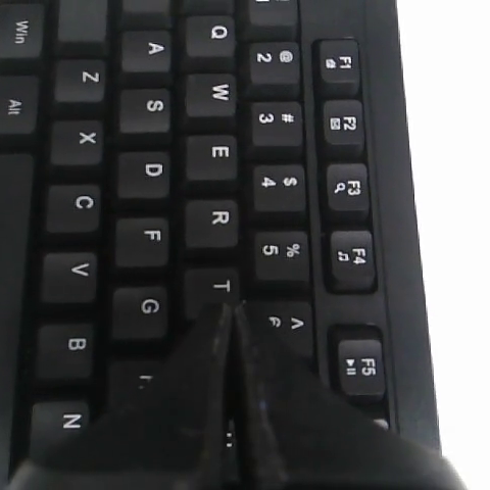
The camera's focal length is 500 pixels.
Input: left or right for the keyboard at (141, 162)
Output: Left.
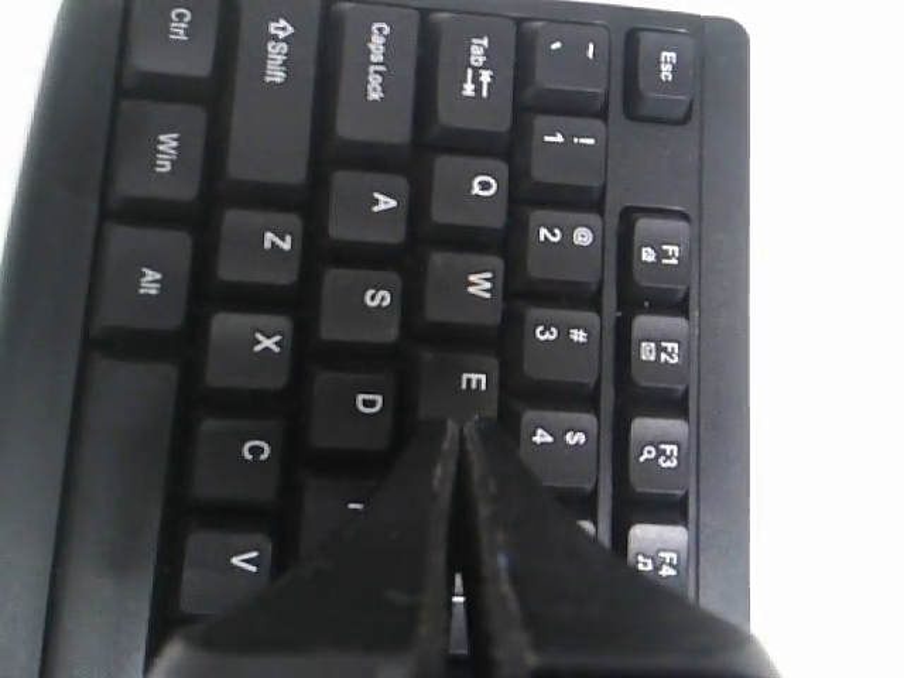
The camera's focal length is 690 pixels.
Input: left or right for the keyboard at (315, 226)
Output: Left.
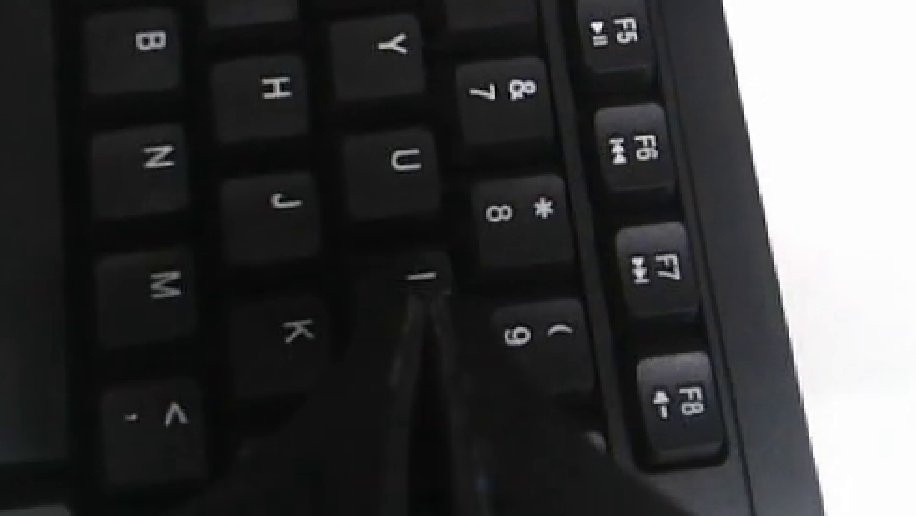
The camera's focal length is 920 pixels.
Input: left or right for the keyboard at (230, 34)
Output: Left.
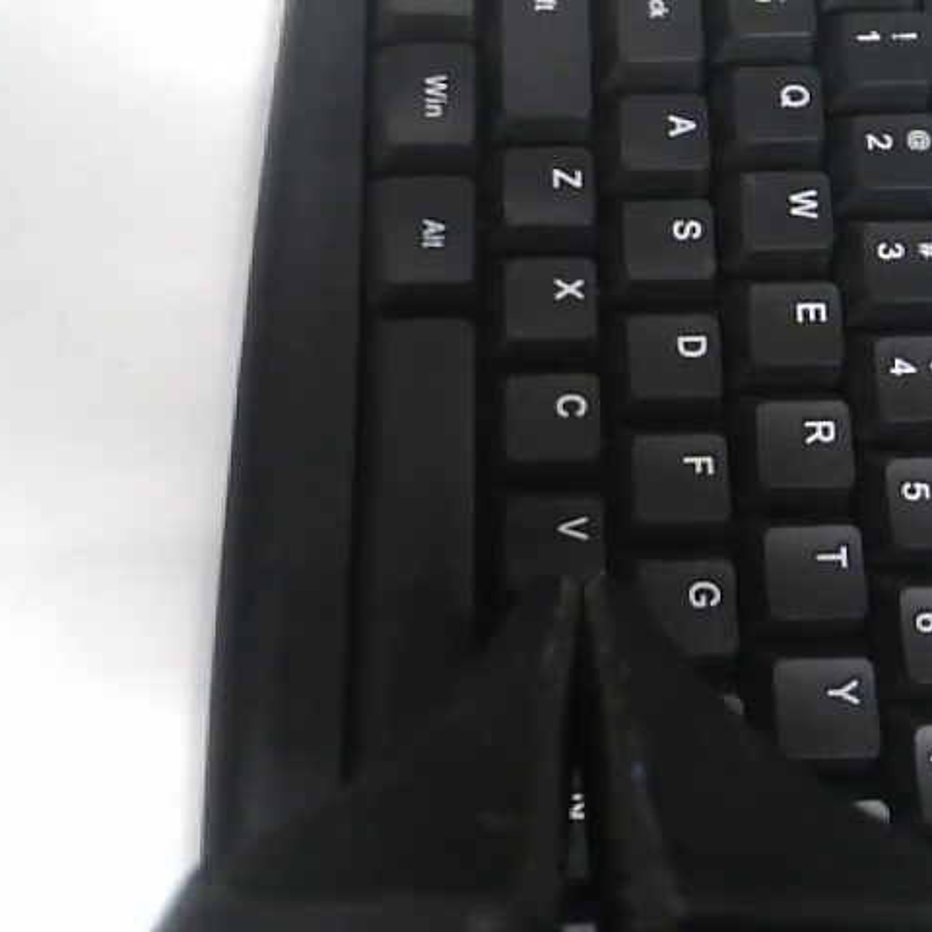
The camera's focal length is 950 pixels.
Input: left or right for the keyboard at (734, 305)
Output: Right.
